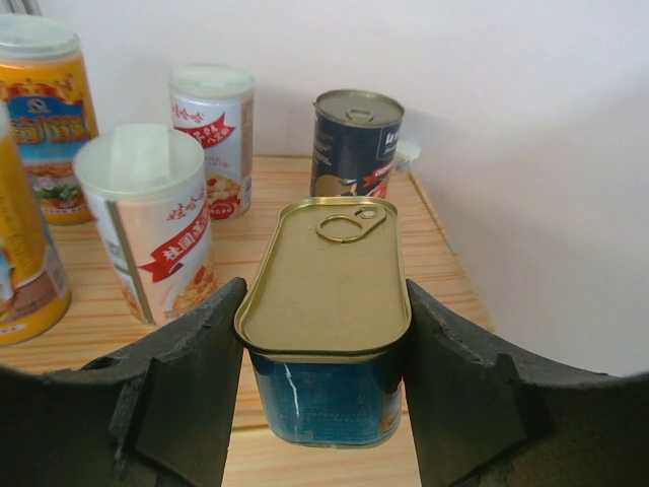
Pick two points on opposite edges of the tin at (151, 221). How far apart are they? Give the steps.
Physical span ~ 6.2 cm
Opposite edges: (103, 240), (206, 200)
Apparent span = sqrt((206 - 103)**2 + (240 - 200)**2) = 110 px
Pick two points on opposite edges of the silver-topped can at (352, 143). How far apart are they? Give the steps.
Physical span ~ 6.8 cm
Opposite edges: (314, 142), (395, 146)
Apparent span = sqrt((395 - 314)**2 + (146 - 142)**2) = 81 px
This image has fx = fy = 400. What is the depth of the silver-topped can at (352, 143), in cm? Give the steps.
Depth = focal length * physical span / apparent span = 400 * 6.8 / 81 = 33.6 cm
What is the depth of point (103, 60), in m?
0.591
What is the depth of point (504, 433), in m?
0.061
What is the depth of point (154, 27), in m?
0.518
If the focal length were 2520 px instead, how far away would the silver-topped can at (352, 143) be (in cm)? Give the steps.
Depth = focal length * physical span / apparent span = 2520 * 6.8 / 81 = 211.6 cm
